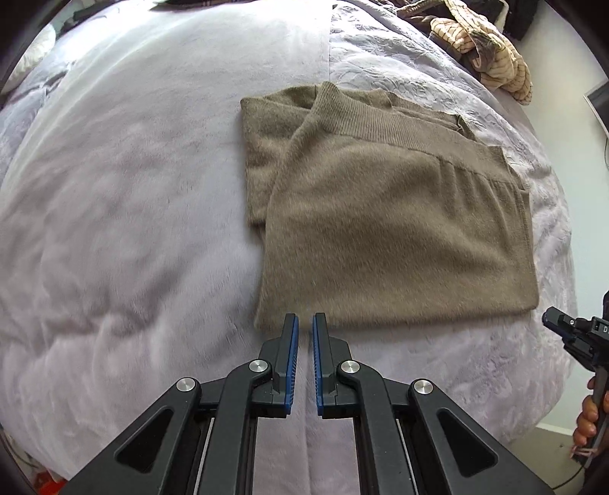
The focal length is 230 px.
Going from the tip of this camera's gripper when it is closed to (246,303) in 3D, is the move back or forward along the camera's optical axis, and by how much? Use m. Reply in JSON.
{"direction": "forward", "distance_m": 0.070}

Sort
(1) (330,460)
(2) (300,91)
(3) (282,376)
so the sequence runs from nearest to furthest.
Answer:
(3) (282,376) → (1) (330,460) → (2) (300,91)

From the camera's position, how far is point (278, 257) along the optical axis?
0.645 ft

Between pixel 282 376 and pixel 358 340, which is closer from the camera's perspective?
pixel 282 376

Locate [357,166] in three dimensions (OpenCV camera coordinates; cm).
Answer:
(5.4, -9.9, 22.8)

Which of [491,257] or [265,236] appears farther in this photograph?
[491,257]

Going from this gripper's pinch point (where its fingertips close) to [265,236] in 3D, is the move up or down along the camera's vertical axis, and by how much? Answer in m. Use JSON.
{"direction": "up", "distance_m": 0.056}

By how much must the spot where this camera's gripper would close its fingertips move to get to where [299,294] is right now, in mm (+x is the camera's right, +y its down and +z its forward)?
(-5, -6, 69)

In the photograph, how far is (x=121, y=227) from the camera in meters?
0.18

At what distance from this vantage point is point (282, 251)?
0.20 meters

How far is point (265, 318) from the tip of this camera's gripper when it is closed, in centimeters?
7.3

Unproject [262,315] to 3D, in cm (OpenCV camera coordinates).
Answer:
(-3.7, 4.6, 19.4)

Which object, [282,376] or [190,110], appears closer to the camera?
[282,376]

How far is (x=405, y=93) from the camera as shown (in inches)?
10.93

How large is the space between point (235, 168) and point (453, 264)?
0.26 meters

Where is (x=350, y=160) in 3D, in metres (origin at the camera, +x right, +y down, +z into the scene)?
(0.047, -0.104, 0.228)

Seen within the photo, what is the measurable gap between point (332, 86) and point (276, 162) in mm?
144

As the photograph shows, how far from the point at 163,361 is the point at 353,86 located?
404 mm

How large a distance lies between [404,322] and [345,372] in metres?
0.18

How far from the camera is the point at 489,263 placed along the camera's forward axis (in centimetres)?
24.9

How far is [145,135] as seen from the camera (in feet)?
0.65

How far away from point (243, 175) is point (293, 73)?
183 millimetres

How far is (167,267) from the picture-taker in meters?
0.19

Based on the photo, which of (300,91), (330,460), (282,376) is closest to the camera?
(282,376)

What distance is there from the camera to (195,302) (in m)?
0.19

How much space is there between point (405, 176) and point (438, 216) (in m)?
0.06

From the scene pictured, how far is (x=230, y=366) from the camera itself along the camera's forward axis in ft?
0.61
